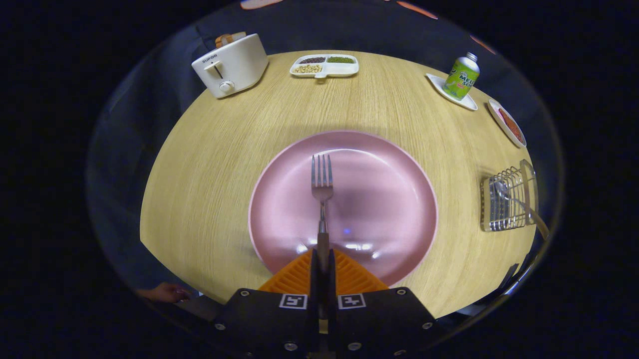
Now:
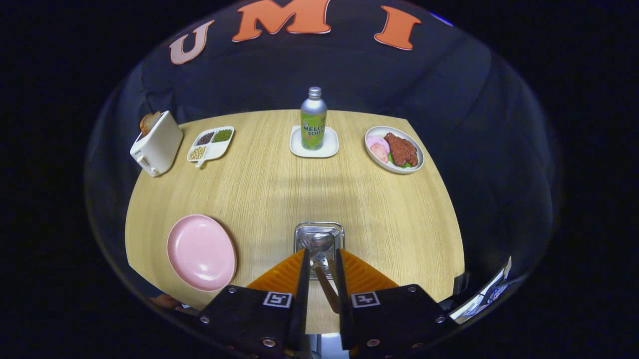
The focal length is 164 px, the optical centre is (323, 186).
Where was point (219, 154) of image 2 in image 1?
[349, 73]
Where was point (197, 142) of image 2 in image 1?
[302, 62]
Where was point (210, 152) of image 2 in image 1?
[331, 70]
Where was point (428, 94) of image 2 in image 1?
out of view
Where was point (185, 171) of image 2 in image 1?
[286, 87]
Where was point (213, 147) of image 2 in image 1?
[332, 66]
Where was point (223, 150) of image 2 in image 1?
[352, 70]
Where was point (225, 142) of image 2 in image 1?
[351, 64]
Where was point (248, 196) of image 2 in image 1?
[416, 124]
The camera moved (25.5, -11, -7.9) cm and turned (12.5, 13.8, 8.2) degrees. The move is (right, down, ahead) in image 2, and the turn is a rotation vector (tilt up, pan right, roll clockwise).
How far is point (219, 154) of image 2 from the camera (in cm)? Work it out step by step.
In image 1: (349, 73)
Lens distortion: too large to triangulate
Estimated depth ≈ 40.4 cm
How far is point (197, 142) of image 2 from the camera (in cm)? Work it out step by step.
In image 1: (302, 62)
Lens distortion: too large to triangulate
Estimated depth ≈ 43.2 cm
